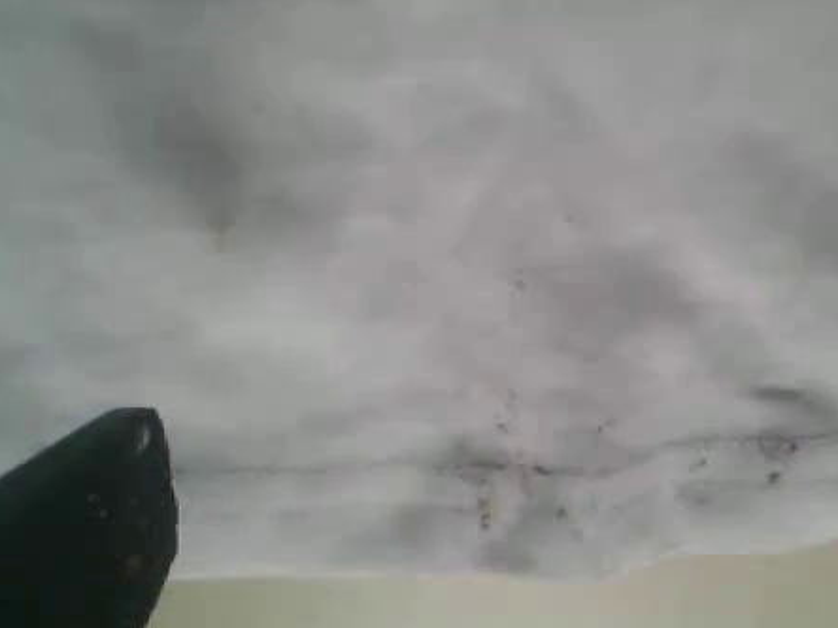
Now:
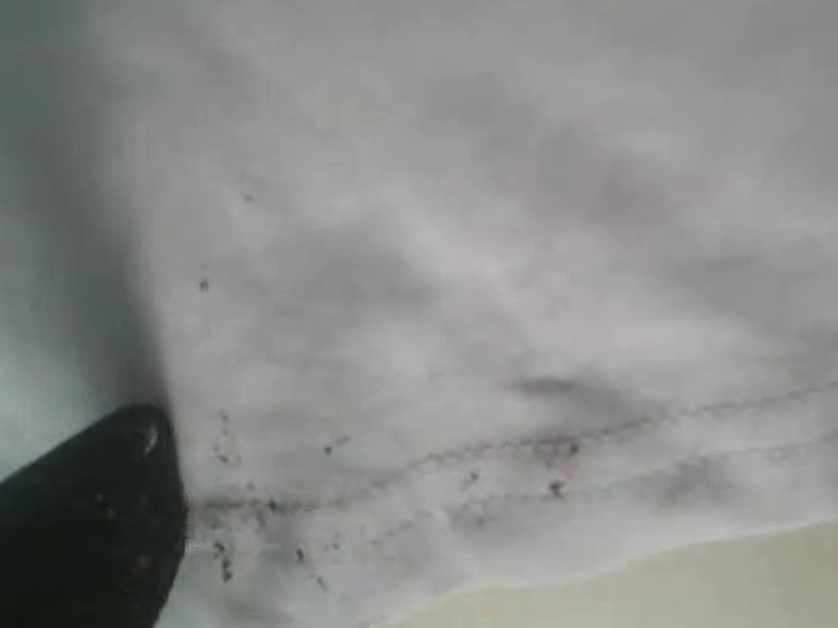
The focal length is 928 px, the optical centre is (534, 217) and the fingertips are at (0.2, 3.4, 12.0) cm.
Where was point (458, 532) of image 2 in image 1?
[681, 506]
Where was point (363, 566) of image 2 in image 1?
[607, 526]
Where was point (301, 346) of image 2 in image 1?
[589, 342]
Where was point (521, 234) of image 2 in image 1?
[778, 267]
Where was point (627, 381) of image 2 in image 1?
out of view
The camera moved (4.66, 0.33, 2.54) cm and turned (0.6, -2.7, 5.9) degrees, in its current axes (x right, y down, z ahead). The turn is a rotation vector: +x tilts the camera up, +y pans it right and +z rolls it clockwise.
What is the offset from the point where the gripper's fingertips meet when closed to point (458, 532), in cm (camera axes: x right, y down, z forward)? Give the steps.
Match in image 1: (681, 506)
Lens distortion: small
With the camera's turn undone = (681, 506) rotated by (-0.6, 2.7, -5.9) degrees = (757, 500)
Parallax in x = 757 - 458 = 299 px
Pixels from centre = 757 - 534 = 223 px
Depth = (focal length · move right - pixels from centre · move ahead) / parallax = (928 · 4.66 - 223 · 2.54) / 299 = (4324.48 - 566.42) / 299 = 3758.06 / 299 = 12.6 cm
Right of the camera = (x - centre x) · depth / focal length = (458 - 534) · 12.6 / 928 = -1.0 cm
Down from the camera = (y - centre y) · depth / focal length = (532 - 217) · 12.6 / 928 = 4.3 cm
Offset = (right, down, depth) - fingertips = (-1.0, 4.3, 12.6) - (0.2, 3.4, 12.0) = (-1.2, 0.9, 0.6) cm
If I closed now, would that point be between the fingertips? maybe
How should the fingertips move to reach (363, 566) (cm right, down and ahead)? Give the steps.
Match in image 1: (607, 526)
Lens distortion: small
With the camera's turn undone = (607, 526) rotated by (-0.6, 2.7, -5.9) degrees = (684, 527)
Parallax in x = 684 - 363 = 321 px
Pixels from centre = 684 - 534 = 150 px
Depth = (focal length · move right - pixels from centre · move ahead) / parallax = (928 · 4.66 - 150 · 2.54) / 321 = (4324.48 - 381) / 321 = 3943.48 / 321 = 12.3 cm
Right of the camera = (x - centre x) · depth / focal length = (363 - 534) · 12.3 / 928 = -2.3 cm
Down from the camera = (y - centre y) · depth / focal length = (566 - 217) · 12.3 / 928 = 4.6 cm
Offset = (right, down, depth) - fingertips = (-2.3, 4.6, 12.3) - (0.2, 3.4, 12.0) = (-2.5, 1.2, 0.3) cm
If I closed now, would that point be between the fingertips? maybe
